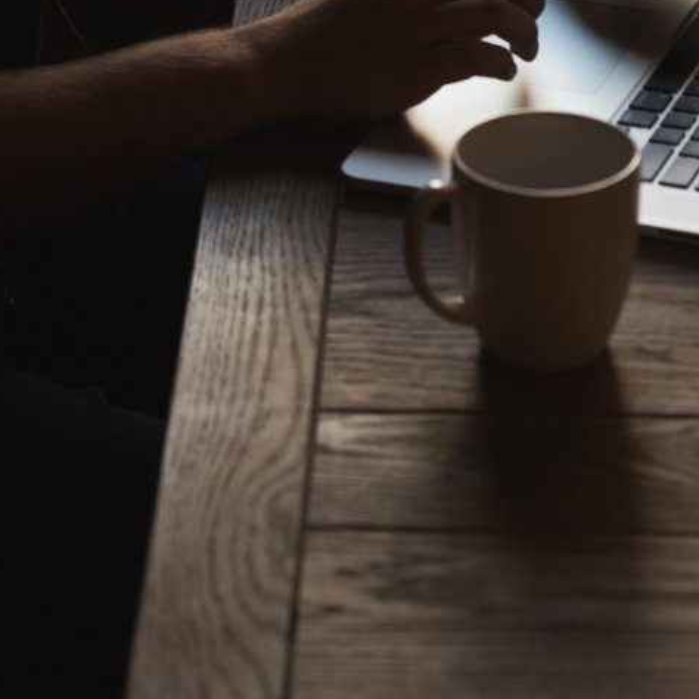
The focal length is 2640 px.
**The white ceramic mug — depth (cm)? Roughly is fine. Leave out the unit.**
107

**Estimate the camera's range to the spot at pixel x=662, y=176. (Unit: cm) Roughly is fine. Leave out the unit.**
121

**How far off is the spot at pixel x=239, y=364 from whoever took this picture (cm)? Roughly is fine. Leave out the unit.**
111

